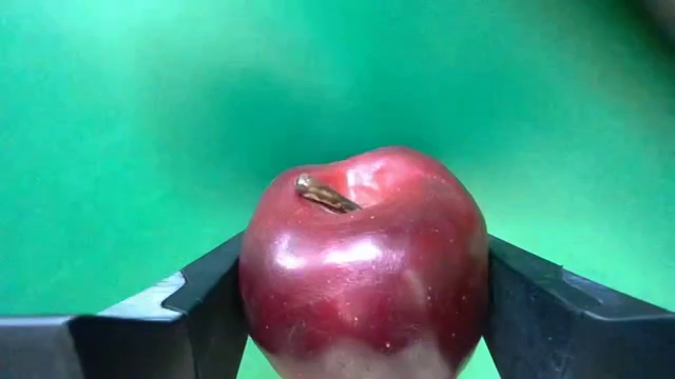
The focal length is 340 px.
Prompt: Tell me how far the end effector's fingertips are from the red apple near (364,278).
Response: about 43mm

